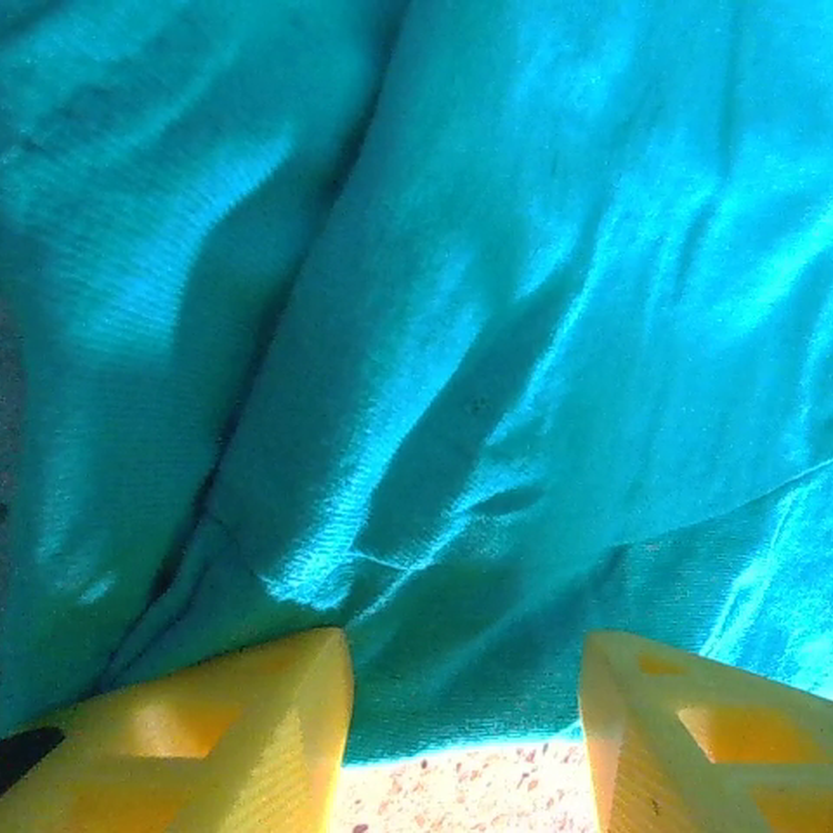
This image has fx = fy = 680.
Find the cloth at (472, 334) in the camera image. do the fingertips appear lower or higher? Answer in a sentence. The fingertips are lower in the camera image.
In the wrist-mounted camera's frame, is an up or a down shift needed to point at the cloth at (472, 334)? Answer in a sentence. For pointing at the cloth, the required shift in the wrist image is up.
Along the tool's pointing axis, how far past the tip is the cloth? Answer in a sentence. Depth-wise, along the approach, the cloth lies in front of the fingers by 0.7in.
